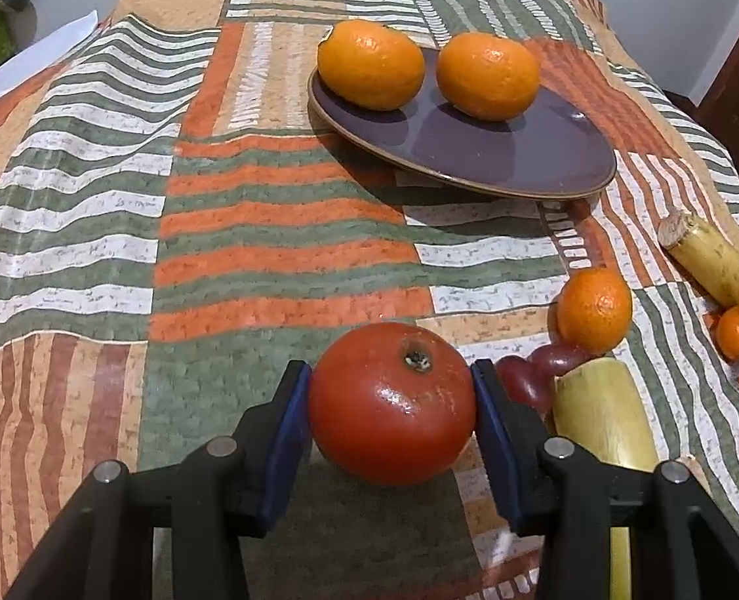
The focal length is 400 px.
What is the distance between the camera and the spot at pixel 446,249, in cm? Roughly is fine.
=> Roughly 18cm.
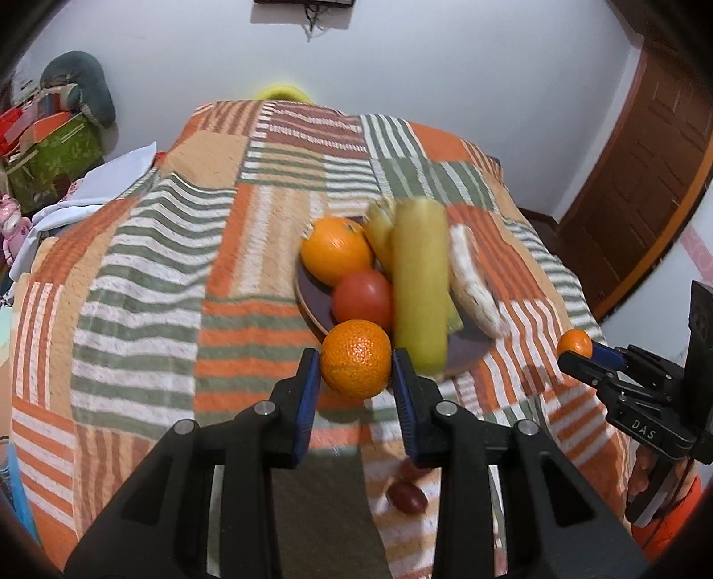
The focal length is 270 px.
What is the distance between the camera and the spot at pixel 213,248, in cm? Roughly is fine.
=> Roughly 23cm.
